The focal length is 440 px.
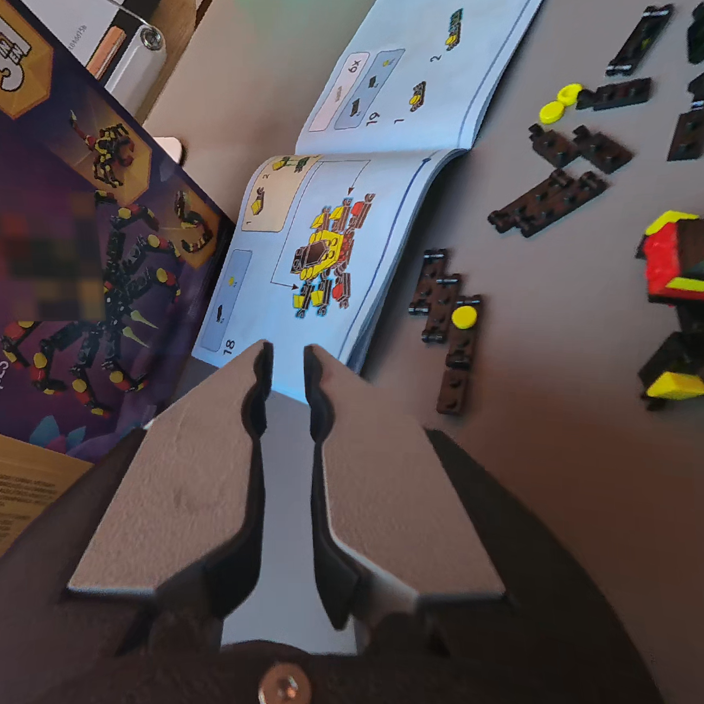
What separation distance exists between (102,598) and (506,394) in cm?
13.3

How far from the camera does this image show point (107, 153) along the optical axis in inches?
7.10

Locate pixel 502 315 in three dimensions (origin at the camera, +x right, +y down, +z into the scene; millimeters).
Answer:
(52, -12, 168)

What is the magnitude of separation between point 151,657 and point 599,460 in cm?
12.9

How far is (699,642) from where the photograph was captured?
111 millimetres

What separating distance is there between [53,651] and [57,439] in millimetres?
149

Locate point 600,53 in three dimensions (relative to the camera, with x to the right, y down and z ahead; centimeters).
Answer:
(9.5, -11.5, 19.9)

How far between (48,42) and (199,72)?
23.8 centimetres

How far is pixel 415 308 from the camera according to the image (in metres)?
0.178

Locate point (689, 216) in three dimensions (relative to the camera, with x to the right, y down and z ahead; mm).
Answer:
(94, -37, 144)

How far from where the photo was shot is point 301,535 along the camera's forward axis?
0.161m

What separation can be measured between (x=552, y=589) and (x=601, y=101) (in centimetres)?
18.2

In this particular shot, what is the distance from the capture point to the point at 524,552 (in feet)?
0.236

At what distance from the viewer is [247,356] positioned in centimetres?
11.8

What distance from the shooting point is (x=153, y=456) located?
0.081 meters

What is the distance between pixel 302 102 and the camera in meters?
0.280

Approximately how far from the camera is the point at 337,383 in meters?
0.111
